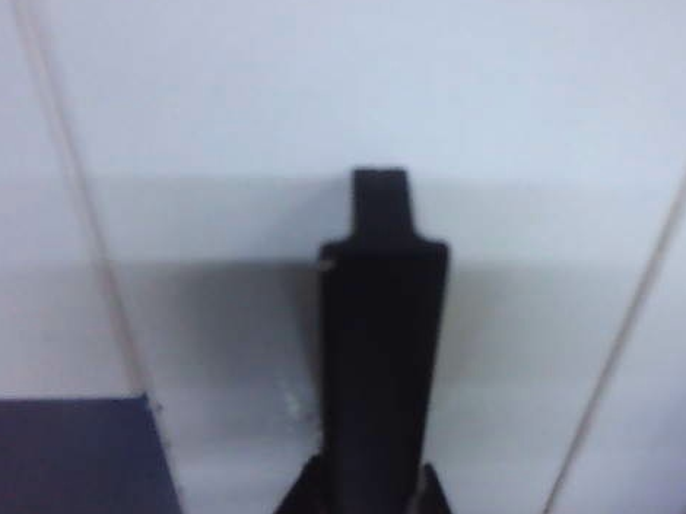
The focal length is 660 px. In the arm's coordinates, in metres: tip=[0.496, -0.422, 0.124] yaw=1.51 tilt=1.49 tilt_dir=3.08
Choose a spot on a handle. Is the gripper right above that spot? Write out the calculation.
Handle: pixel (380, 346)
Going straight down, the gripper lands at: (360, 480)
Error right in the picture ≈ 0.003 m
Error up in the picture ≈ 0.000 m
Picture right, in the arm's axes = (cos(yaw), sin(yaw)) = (cos(1.51), sin(1.51)) = (0.061, 0.998)
Picture up, in the arm's axes = (-sin(yaw), cos(yaw)) = (-0.998, 0.061)
Move = error right × picture right + error up × picture up = 0.003 × (0.061, 0.998) + 0.000 × (-0.998, 0.061) = (0.000, 0.003) m
Target = tip + move = (0.496, -0.422) + (0.000, 0.003) = (0.496, -0.419) m
Length of the move = √(0.000² + 0.003²) = 0.003 m
Lined up (within 0.02 m)? 0.003 < 0.02, so yes
